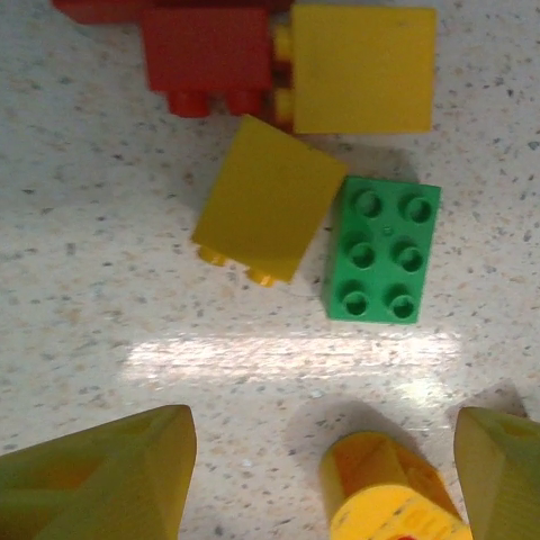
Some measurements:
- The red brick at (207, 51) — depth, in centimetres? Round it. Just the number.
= 11
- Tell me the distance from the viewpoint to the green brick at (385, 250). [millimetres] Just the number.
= 142
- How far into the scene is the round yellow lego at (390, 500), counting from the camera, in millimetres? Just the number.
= 155
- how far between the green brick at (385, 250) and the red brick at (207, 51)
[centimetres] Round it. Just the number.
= 8
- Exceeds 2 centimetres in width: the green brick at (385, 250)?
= yes
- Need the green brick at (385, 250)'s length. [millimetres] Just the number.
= 47
